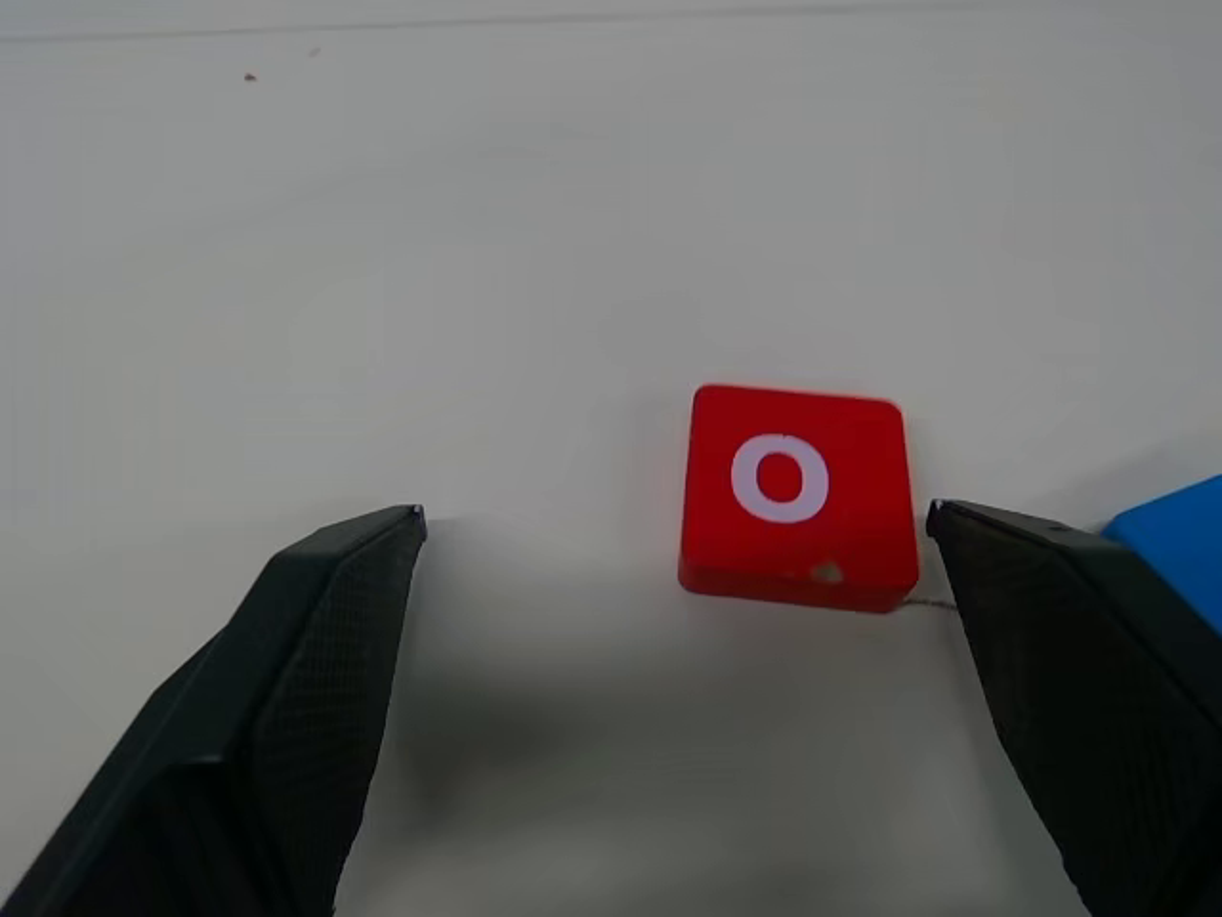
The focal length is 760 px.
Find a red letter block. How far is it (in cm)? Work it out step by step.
Location: (799, 495)
Edge pixels: (685, 489), (912, 508)
Span in the image = √((912 − 685)² + (508 − 489)²) = 228 px
True span ≈ 3.1 cm
Depth = focal length × true span ÷ span in the image = 760 × 3.1 ÷ 228 = 10.3 cm
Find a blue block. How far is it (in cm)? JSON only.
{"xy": [1169, 539], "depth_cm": 9.9}
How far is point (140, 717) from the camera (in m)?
0.060
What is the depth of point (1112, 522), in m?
0.103
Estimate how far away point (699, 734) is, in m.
0.099
